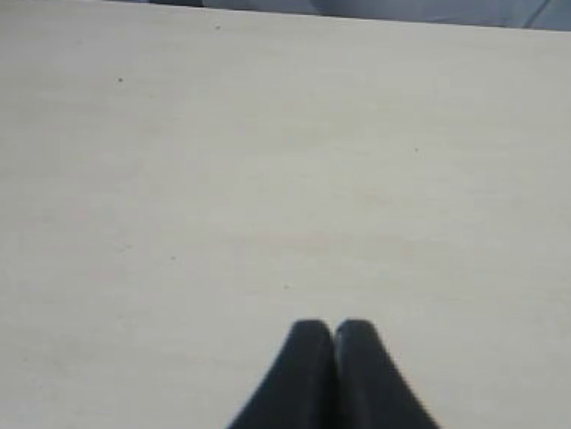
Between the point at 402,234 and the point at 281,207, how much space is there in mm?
70

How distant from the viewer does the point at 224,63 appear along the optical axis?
0.56 metres

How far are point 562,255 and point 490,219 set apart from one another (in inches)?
1.70

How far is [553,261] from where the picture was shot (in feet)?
1.23

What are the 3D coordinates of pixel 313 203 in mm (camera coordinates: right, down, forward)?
(16, -6, 418)

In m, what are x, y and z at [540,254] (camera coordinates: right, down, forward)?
(0.133, 0.021, 0.380)

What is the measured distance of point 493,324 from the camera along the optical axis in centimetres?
34.2

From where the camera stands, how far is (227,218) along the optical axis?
0.41m

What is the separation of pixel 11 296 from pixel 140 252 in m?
0.06

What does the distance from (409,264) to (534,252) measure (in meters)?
0.07

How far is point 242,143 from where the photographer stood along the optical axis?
0.47 meters

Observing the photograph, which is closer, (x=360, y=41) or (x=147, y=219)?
(x=147, y=219)

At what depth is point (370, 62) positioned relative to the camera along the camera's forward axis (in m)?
0.56

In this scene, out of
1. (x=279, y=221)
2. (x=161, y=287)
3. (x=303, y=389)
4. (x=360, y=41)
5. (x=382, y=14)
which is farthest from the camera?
(x=382, y=14)

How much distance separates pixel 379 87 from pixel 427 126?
0.201 ft

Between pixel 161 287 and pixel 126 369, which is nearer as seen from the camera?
pixel 126 369

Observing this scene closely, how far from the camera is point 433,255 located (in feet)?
1.25

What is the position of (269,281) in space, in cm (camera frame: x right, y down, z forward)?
(-0.8, 3.3, 36.7)

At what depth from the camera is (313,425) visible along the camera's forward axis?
8.6 cm

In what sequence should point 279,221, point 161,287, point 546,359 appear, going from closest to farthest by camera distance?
1. point 546,359
2. point 161,287
3. point 279,221

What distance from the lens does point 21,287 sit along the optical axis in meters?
0.37

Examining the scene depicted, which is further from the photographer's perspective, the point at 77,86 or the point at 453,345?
the point at 77,86

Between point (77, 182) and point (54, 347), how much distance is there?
0.13m
